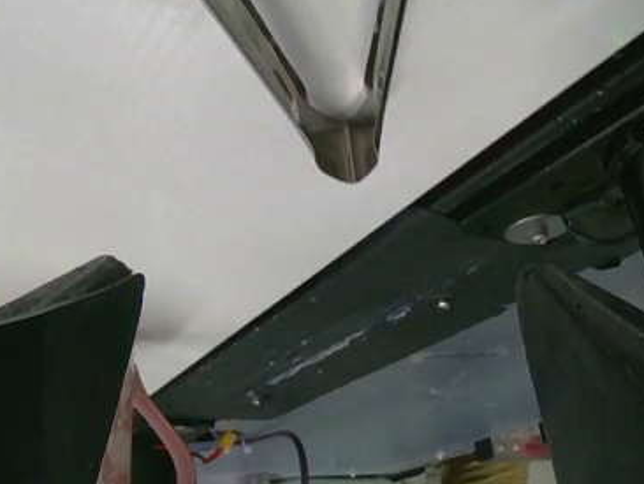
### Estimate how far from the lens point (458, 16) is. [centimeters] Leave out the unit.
18.7

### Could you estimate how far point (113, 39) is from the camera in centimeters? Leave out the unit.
18.3

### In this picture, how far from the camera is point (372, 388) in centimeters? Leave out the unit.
60.3

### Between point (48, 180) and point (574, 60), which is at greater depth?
point (48, 180)

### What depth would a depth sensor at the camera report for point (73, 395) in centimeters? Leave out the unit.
11.6

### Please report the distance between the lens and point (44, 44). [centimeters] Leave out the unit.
18.3

